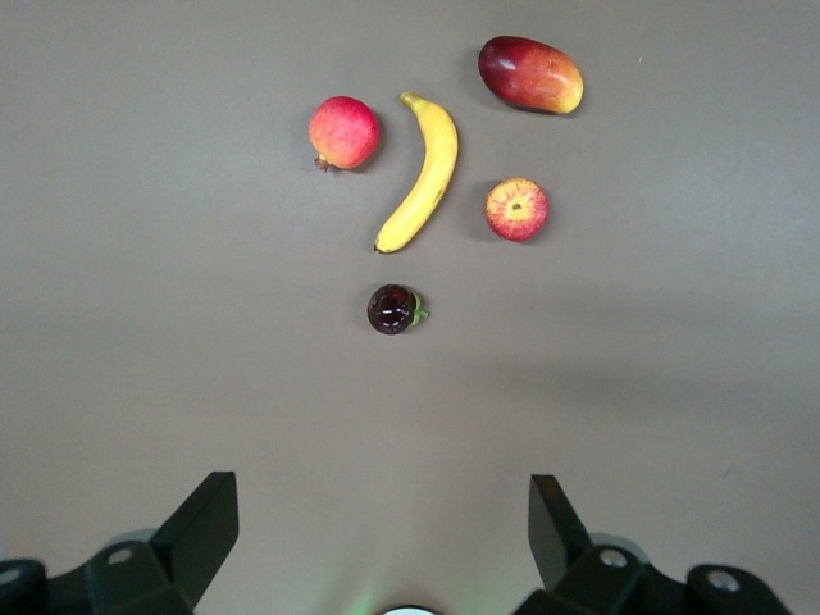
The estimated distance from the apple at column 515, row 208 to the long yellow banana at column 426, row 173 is 112 millimeters.
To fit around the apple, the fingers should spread 69 millimeters.
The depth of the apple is 546 millimeters.
